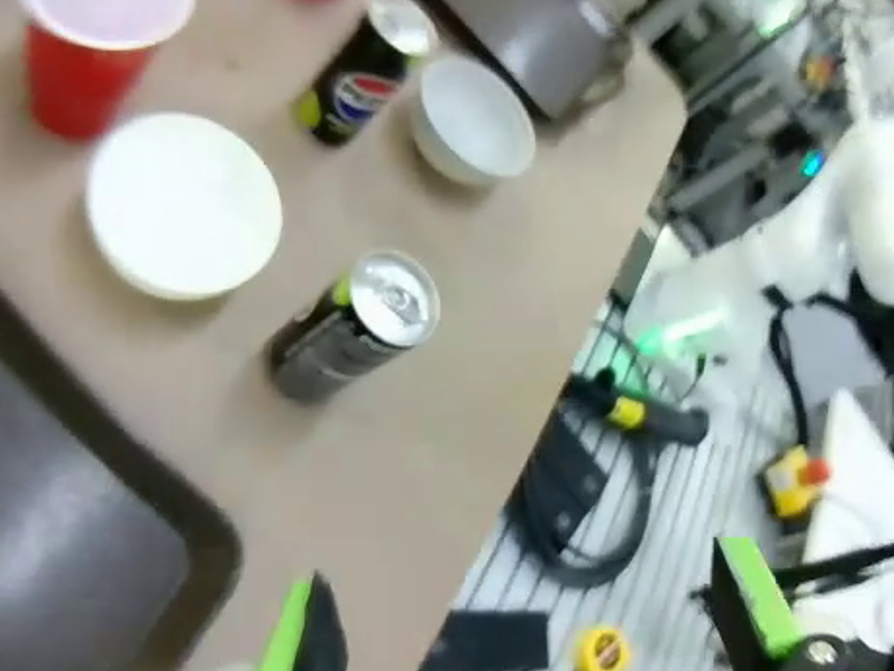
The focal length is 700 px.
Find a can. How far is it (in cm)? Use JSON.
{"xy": [377, 313], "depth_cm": 30.9}
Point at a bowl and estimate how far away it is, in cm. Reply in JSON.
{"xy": [183, 202], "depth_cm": 36.3}
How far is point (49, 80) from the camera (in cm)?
30.2
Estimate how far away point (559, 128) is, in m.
0.648
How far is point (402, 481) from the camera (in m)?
0.431
